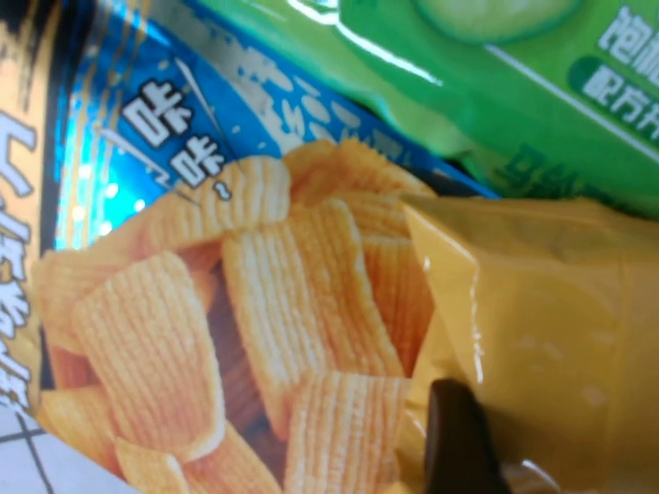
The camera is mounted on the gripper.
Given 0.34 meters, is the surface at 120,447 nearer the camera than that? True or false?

true

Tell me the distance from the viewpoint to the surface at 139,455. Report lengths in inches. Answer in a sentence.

The camera sees the surface at 139,455 at a depth of 6.1 inches.

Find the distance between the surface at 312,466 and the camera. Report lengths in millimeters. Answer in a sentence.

Measured from the camera, the surface at 312,466 is 148 millimeters away.

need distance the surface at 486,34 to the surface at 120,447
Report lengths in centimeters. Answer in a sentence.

The real-world distance between the surface at 486,34 and the surface at 120,447 is approximately 12.5 centimeters.

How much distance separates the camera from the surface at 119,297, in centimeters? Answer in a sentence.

Along the camera's viewing axis, the surface at 119,297 is 14.2 centimeters out.

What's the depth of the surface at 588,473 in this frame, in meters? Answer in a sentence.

The distance between the lens and the surface at 588,473 is 0.108 meters.

